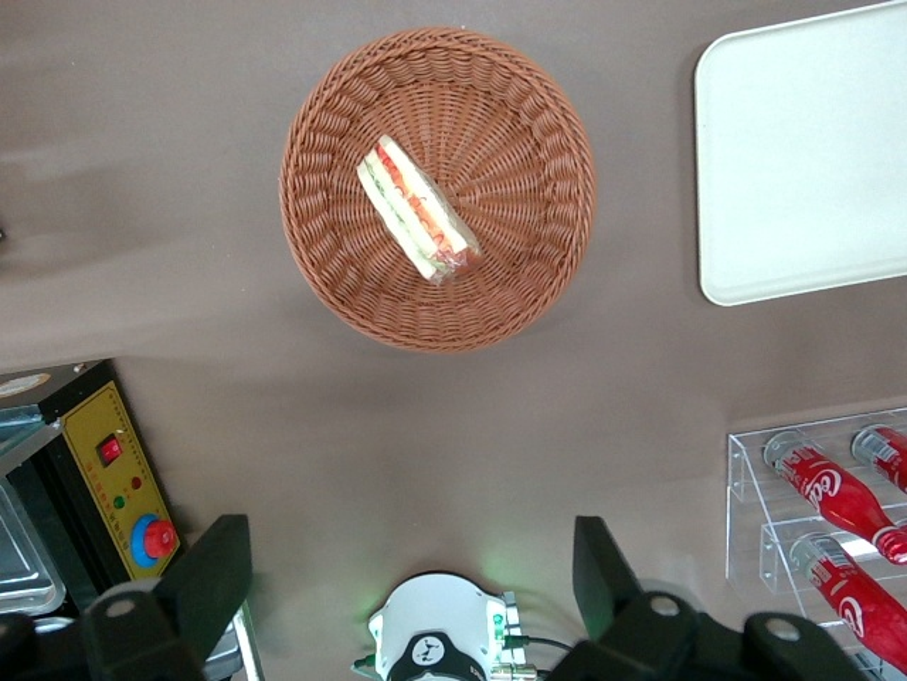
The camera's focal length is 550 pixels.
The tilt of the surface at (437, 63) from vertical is 26 degrees.
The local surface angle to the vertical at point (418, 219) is 48 degrees.
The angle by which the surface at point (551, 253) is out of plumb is 31 degrees.
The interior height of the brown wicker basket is 1.8 in.
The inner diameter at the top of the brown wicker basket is 10.8 in.
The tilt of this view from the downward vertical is 20 degrees.
